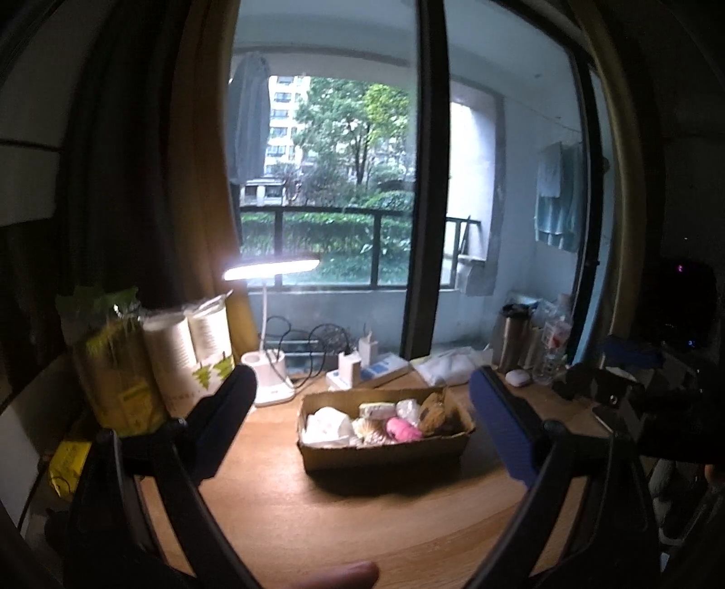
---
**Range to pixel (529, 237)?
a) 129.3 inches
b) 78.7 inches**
b)

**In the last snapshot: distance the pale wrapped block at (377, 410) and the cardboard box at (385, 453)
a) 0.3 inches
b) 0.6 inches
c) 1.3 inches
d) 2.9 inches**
d)

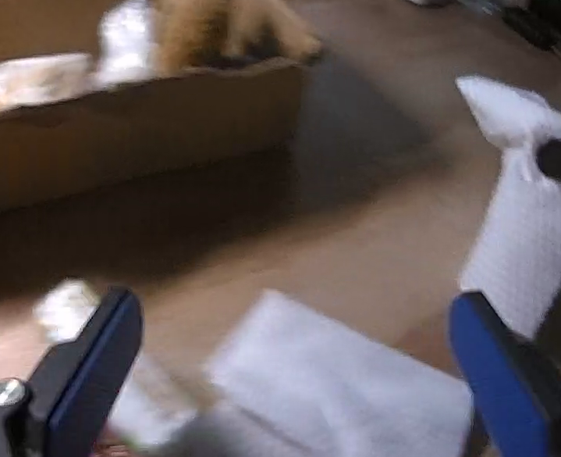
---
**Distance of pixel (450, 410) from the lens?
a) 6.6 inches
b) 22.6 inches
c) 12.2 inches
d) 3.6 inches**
a)

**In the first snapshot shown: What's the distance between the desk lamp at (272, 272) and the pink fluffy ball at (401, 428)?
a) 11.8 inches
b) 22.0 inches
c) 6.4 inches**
a)

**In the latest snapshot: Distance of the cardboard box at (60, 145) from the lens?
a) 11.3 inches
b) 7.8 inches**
b)

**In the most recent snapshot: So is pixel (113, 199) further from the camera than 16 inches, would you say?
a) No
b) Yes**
a)

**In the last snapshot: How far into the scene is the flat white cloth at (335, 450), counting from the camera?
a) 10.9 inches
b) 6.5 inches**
b)

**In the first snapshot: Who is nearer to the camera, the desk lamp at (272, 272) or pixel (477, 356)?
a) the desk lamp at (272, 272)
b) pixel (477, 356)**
a)

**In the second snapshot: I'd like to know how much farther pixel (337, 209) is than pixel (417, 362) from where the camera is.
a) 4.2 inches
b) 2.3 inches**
b)

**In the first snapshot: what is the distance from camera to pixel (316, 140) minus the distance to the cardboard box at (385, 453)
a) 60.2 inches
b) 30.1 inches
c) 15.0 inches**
c)

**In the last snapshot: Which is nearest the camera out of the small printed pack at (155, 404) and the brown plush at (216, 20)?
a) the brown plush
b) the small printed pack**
b)

